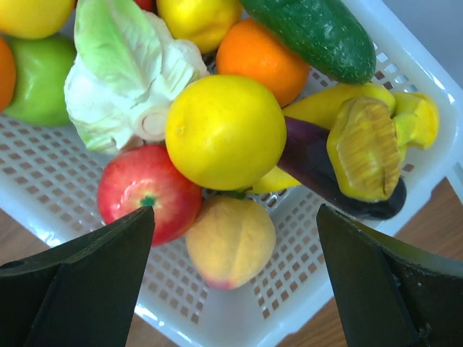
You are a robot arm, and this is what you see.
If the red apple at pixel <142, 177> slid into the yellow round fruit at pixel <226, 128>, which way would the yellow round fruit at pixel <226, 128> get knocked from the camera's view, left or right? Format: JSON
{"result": "right"}
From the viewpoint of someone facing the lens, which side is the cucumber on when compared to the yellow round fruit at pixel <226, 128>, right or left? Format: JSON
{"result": "left"}
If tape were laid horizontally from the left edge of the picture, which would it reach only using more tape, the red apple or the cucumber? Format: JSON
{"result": "the cucumber"}
